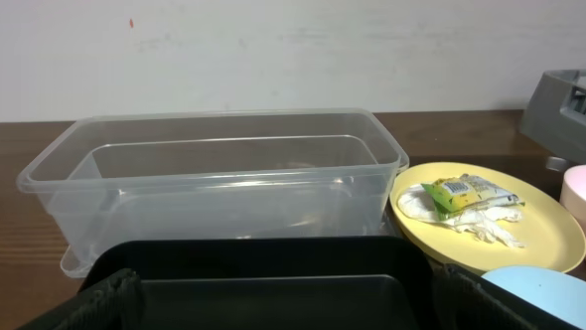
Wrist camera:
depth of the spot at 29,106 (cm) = 56
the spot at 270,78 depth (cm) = 57
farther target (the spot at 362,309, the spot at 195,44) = spot at 195,44
